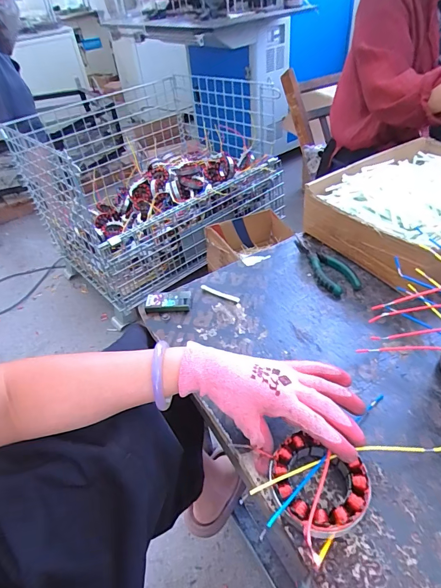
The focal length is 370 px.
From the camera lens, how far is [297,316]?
518 millimetres

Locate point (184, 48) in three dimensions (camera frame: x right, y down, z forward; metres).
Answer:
(-0.185, -1.245, 1.860)

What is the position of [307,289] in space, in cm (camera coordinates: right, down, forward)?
(13.2, -0.7, 55.4)

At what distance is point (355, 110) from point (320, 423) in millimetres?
873

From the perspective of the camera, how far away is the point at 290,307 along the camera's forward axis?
20.86 inches

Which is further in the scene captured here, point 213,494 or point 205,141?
point 205,141

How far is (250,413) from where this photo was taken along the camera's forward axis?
13.74 inches

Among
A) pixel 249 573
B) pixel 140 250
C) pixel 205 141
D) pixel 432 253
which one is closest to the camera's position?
pixel 432 253

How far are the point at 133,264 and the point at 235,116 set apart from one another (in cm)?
74.5

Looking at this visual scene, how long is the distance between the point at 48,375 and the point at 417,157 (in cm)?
72.1

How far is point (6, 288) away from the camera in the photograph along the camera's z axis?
1.612 m

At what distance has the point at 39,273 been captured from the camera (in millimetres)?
1679

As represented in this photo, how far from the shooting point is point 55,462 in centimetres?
36.8

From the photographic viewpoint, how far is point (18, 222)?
199.3 cm

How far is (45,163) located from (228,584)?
1261 mm

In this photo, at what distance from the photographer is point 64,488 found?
37.0 cm

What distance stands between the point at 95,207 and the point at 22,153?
34.8 cm

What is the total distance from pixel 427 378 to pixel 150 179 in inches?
48.70

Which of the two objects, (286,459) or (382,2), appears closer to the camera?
(286,459)

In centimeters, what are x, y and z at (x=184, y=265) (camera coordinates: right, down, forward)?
(-13.0, -10.2, 132.2)

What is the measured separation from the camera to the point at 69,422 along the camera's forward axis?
0.361 metres

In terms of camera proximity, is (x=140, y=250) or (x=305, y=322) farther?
(x=140, y=250)

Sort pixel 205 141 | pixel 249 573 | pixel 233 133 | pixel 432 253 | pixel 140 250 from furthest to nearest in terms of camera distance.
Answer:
pixel 205 141, pixel 233 133, pixel 140 250, pixel 249 573, pixel 432 253
